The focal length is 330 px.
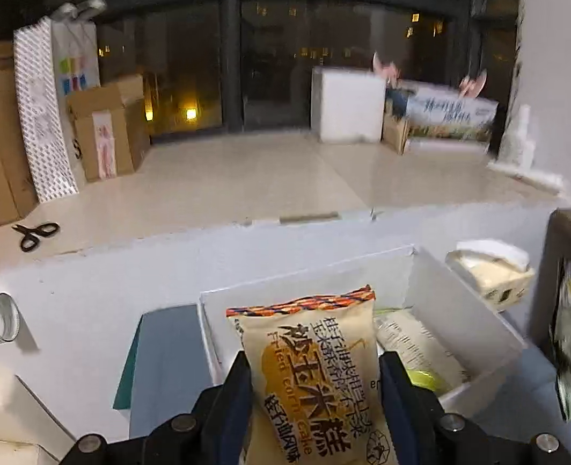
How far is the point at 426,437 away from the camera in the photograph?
2.58 inches

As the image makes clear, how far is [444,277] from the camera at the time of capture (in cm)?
36.5

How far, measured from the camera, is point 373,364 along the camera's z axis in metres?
0.103

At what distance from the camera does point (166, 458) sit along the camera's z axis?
0.193ft

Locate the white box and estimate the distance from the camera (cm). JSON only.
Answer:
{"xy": [496, 327], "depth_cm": 28.4}

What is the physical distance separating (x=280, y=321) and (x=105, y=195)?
1.969 feet

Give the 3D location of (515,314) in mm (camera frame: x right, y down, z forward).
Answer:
(624, 209, 720)

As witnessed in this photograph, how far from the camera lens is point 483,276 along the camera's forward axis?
0.407 m

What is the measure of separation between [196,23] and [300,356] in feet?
3.061

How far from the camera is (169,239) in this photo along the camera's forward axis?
0.438 meters

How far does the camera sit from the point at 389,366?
10.0 cm

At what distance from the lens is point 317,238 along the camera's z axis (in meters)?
0.483

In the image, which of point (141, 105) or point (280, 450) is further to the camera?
point (141, 105)

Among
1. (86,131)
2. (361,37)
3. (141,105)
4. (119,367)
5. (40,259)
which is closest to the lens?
(40,259)

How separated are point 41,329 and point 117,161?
1.267ft

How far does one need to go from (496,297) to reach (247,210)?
39.6cm

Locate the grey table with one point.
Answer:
(164, 413)

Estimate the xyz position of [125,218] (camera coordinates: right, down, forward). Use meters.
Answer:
(-0.258, -0.028, 0.489)

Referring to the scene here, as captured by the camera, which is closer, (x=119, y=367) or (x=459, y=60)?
(x=119, y=367)
